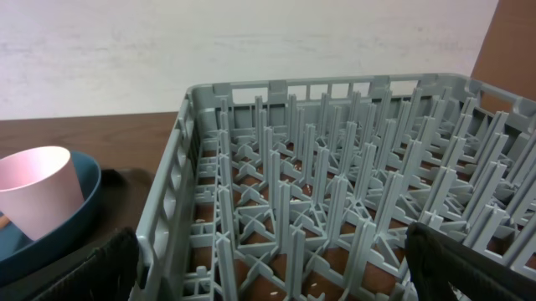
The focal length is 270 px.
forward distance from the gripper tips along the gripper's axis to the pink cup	13.8cm
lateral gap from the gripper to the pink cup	21.1cm to the left
